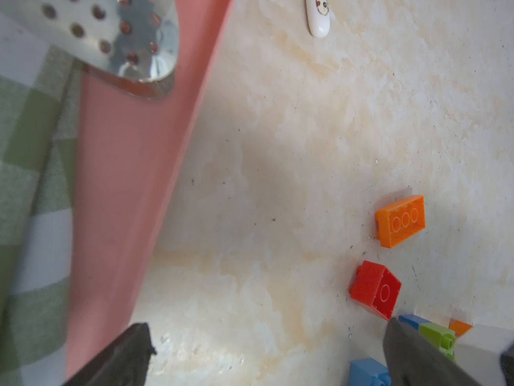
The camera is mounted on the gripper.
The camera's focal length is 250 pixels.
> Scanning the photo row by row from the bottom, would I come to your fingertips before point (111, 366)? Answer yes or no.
No.
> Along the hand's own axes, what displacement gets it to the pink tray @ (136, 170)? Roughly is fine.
You'd move 6 centimeters to the left, 4 centimeters up and 4 centimeters forward.
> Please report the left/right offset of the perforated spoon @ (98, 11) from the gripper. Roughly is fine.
I'd say 4 centimeters to the left.
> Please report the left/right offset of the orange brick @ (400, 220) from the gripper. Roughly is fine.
I'd say 13 centimeters to the right.
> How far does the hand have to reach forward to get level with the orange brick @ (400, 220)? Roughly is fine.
About 13 centimeters, forward only.
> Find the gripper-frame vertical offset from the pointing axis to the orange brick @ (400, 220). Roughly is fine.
Go 4 centimeters down.
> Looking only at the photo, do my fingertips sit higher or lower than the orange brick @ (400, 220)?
The fingertips are lower in the photo.
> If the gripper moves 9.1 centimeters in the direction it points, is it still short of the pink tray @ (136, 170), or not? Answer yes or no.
No
